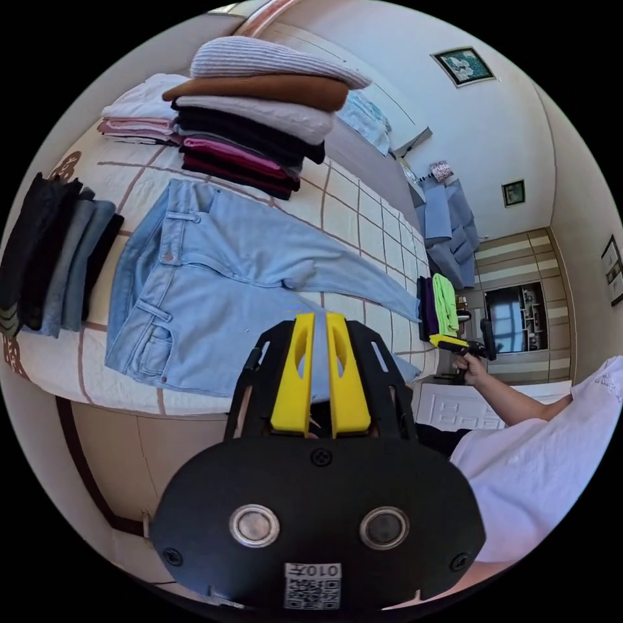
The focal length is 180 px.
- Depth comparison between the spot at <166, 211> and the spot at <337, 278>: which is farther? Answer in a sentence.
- Measured from the camera, the farther of the spot at <166, 211> and the spot at <337, 278> is the spot at <337, 278>.
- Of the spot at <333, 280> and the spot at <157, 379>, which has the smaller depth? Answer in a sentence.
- Of the spot at <333, 280> and the spot at <157, 379>, the one in front from the camera's view is the spot at <157, 379>.
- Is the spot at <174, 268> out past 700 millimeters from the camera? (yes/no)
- No
